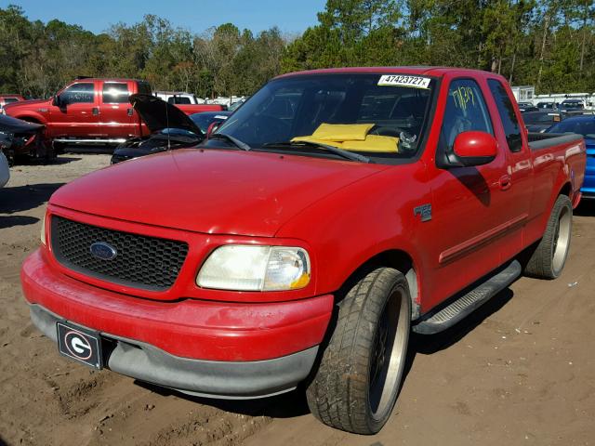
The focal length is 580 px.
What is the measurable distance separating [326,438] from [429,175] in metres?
1.53

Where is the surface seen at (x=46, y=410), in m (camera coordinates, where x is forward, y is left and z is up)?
(3.14, 1.35, -1.01)

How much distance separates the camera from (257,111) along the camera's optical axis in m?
4.20

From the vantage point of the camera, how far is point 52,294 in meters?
2.79

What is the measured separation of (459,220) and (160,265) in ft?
6.06

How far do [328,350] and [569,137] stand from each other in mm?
4259

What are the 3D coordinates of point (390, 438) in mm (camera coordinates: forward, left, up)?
(2967, -476, -1095)

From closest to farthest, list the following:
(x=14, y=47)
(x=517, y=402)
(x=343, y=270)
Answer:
(x=343, y=270) → (x=517, y=402) → (x=14, y=47)

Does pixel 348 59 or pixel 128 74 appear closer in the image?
pixel 348 59

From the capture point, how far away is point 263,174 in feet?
9.77

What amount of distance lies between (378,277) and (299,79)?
205 cm

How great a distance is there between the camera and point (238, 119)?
13.9ft

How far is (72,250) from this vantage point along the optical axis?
2891 mm

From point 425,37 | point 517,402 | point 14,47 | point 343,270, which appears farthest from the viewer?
point 14,47

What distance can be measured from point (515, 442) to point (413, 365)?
3.00 ft

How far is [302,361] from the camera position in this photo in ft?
8.14

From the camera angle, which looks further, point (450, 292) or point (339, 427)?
point (450, 292)

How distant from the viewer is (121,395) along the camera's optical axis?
3.32 m

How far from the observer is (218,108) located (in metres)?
20.0

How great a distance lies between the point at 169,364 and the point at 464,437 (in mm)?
1573

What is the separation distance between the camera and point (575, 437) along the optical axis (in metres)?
3.02

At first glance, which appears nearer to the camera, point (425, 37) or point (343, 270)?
point (343, 270)

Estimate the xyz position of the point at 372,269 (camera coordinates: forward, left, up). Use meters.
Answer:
(2.89, -0.37, -0.23)
